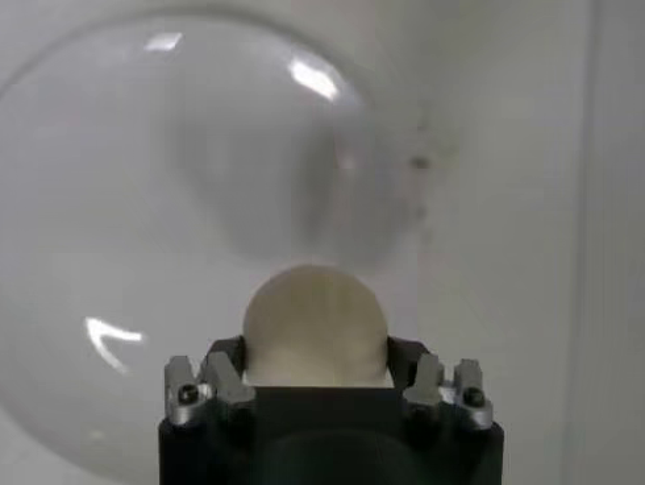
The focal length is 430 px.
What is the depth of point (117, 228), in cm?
29.4
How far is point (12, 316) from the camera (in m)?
0.28
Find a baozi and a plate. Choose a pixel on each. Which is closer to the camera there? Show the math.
Baozi: at (313, 326), depth ≈ 20.9 cm
Plate: at (67, 236), depth ≈ 28.9 cm
Comparison: 20.9 < 28.9
Closer to the camera: baozi
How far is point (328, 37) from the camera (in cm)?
31.0
